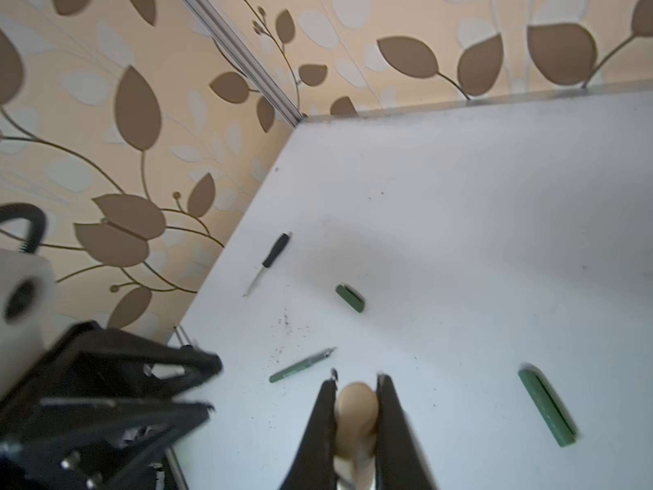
Tell me how far into the scene the spot at pixel (225, 228) sits, measured from the camera. In millimetres, please. No need to be exact. Spell it out. Seven hundred ninety-three millimetres
Tell me how far into the scene the spot at pixel (461, 362) sits, measured from the camera. In millimetres, please. No need to be exact. Spell it out. Two hundred eighty-nine millimetres
Tell me how far into the scene the spot at pixel (204, 332) sits, measured from the camera. In millimetres, please. No need to be exact. Spell it out. Six hundred ten millimetres
Tell me how far into the scene the spot at pixel (205, 154) sits, measured from the camera. In millimetres, please. No need to be exact. Spell it out. Seven hundred sixteen millimetres
